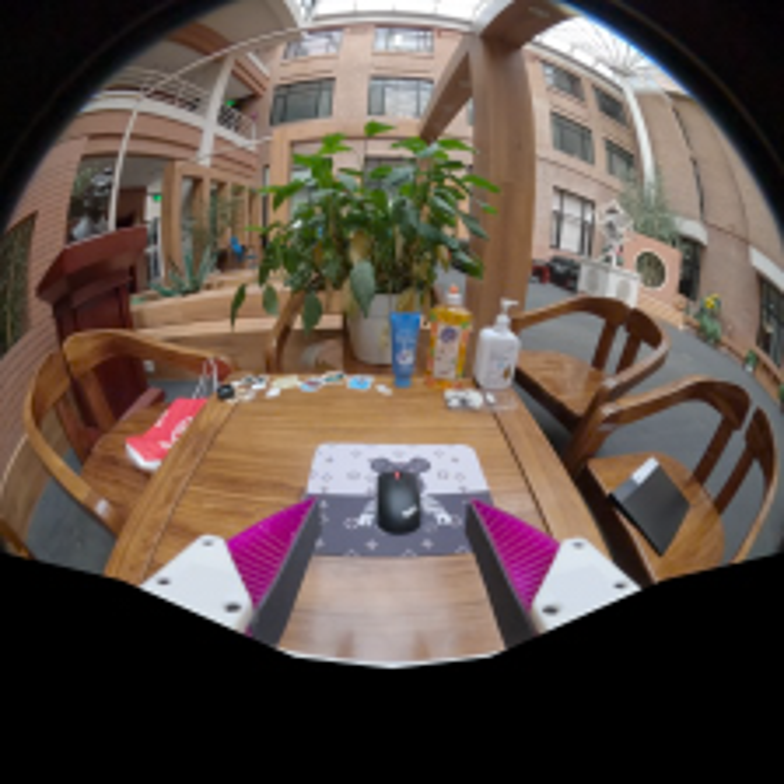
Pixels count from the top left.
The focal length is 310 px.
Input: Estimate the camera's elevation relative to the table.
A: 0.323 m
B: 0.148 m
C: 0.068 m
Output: A
